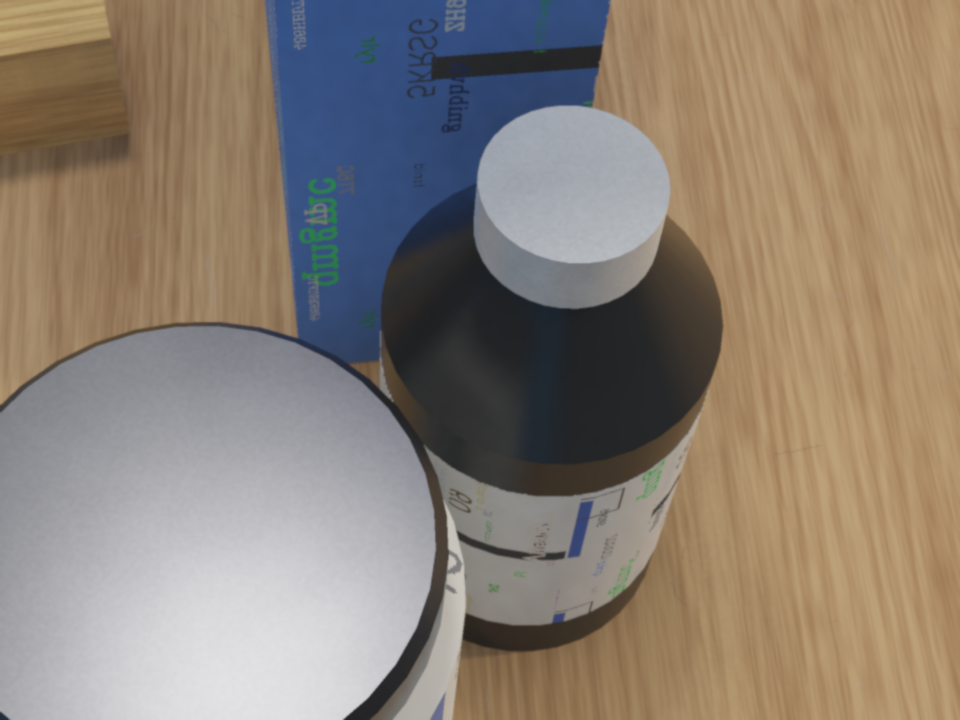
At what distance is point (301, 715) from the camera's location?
23.9cm

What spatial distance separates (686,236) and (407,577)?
3.77 inches

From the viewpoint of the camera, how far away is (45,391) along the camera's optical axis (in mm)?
261

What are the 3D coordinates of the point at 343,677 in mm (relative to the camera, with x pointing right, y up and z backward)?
(-19, -43, -242)

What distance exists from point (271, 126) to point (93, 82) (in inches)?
1.78

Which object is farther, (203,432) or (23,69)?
(23,69)

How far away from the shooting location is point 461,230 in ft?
0.958

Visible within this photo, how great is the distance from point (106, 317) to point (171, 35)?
0.275 ft

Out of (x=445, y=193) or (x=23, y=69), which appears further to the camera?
(x=23, y=69)

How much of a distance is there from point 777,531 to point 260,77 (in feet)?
0.557

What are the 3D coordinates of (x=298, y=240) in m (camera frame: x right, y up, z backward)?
(-0.036, 0.024, -0.354)

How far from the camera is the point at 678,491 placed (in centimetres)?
38.8

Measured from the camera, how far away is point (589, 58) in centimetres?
31.6

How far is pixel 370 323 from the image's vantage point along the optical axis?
38.5cm

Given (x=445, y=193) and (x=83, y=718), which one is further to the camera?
(x=445, y=193)

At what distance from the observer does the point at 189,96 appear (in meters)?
0.435

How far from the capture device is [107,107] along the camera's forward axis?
41.8 centimetres

